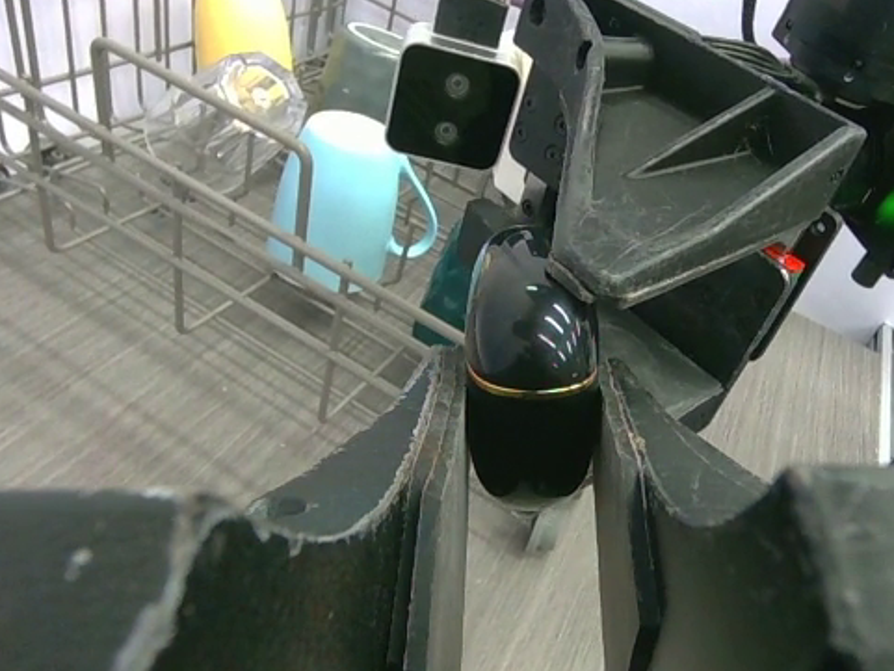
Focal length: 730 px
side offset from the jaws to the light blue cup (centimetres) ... 12 left
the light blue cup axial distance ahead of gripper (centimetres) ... 27
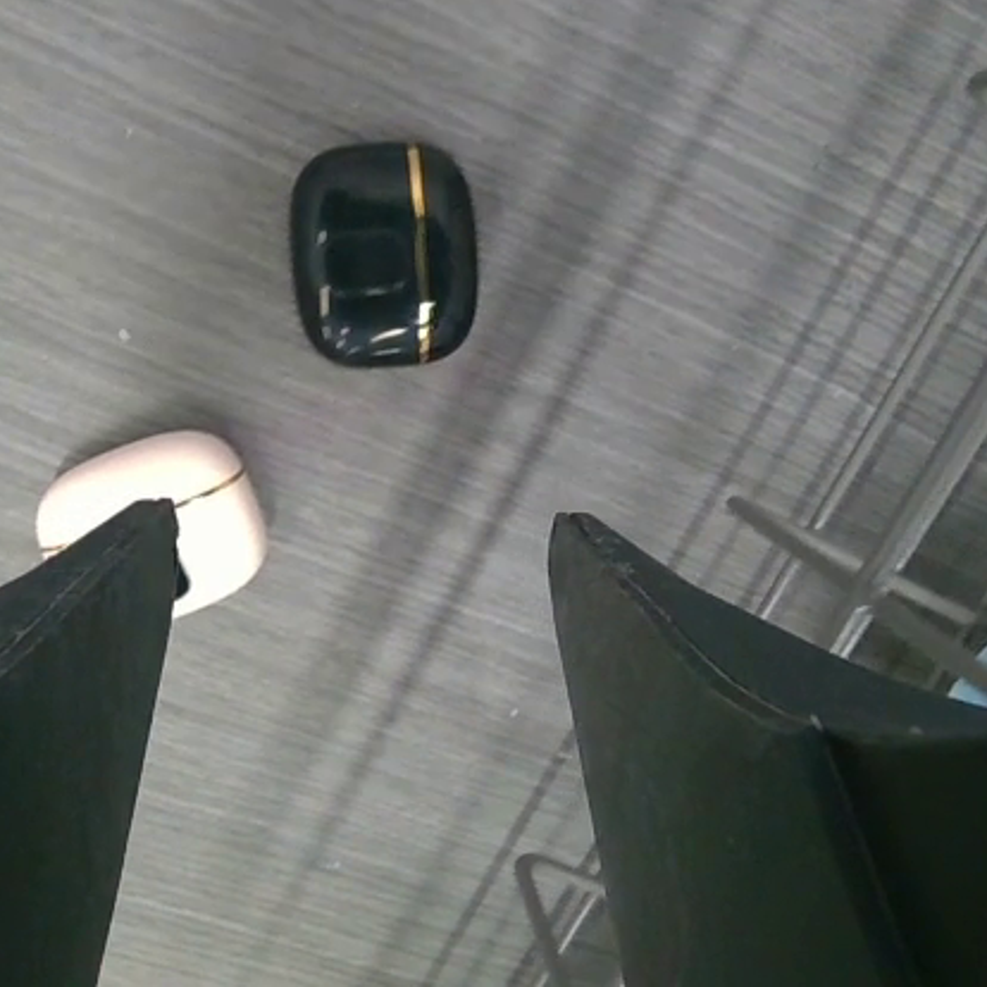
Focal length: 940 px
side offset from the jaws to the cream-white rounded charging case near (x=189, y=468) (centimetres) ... 4 left
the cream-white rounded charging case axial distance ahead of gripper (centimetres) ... 5
